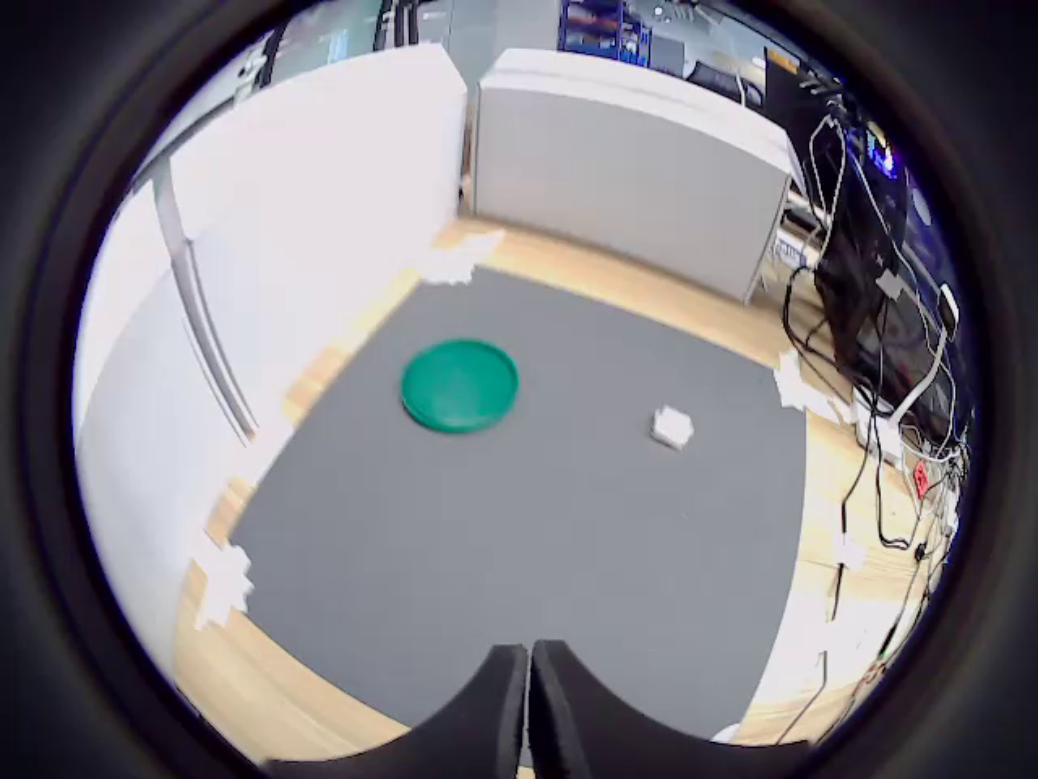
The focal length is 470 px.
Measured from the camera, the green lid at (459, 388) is thirty-four centimetres away.
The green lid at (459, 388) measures eight centimetres across.
